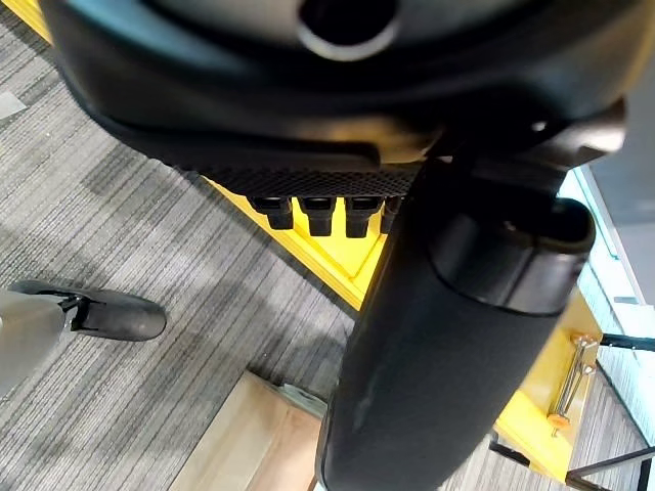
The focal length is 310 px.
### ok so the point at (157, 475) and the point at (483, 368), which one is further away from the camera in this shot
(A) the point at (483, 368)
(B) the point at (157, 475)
B

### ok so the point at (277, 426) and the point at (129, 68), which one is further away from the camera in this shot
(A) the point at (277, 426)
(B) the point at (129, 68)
A

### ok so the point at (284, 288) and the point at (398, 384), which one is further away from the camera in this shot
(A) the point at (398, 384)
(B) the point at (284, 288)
B

